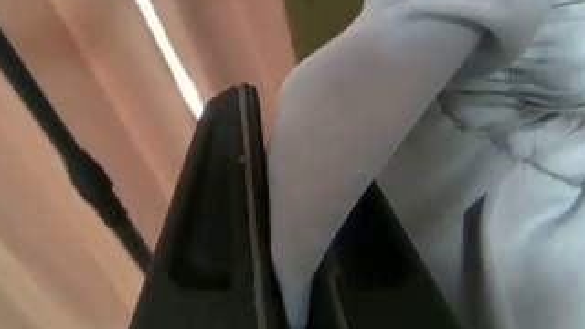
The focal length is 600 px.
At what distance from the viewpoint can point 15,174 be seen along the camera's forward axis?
799 mm

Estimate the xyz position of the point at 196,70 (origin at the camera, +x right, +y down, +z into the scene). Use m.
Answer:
(-0.127, -0.125, 0.766)

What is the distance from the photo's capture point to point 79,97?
751 mm

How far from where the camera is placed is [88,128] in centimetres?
79.0

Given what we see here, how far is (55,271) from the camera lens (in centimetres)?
96.2

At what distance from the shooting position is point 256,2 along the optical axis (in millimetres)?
738

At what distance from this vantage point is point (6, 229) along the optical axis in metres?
0.868

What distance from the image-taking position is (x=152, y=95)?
0.766 m

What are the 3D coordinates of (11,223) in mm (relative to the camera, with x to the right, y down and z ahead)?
(-428, 91, 863)

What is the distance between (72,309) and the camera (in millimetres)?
1039

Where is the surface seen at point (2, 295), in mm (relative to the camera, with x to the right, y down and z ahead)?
(-492, 223, 963)

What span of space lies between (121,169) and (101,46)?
0.216m

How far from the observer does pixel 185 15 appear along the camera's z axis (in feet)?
2.320
